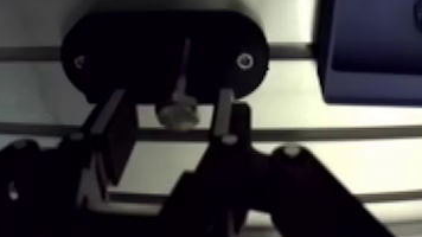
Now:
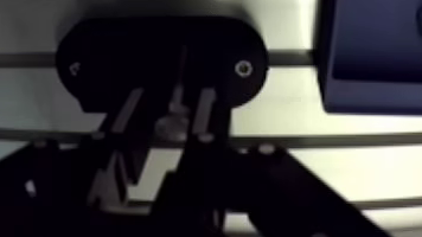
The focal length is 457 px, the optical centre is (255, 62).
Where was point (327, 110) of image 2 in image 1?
[327, 103]
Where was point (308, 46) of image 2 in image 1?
[308, 39]
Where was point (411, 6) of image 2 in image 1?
[408, 0]
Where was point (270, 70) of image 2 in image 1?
[271, 63]
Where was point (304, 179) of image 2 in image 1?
moved
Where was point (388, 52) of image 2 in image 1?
[386, 45]
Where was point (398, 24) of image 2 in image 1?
[396, 18]
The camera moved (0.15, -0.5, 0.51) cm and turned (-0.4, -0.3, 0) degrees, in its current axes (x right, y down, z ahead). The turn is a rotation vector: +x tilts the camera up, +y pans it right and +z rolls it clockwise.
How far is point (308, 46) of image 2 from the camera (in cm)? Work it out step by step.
In image 1: (308, 39)
Lens distortion: small
Without the rotation = (308, 39) rotated by (0.4, 0.3, 0) degrees = (310, 36)
Parallax in y = 36 - 46 = -10 px
Pixels from centre = 36 - 62 = -26 px
Depth = (focal length * move down - pixels from centre * move ahead) / parallax = (457 * (-0.5) - (-26) * 0.51) / (-10) = (-228.5 - (-13.26)) / (-10) = -215.24 / (-10) = 21.5 cm
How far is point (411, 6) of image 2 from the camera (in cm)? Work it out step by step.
In image 1: (408, 0)
Lens distortion: too large to triangulate
Depth by eye: about 19.6 cm
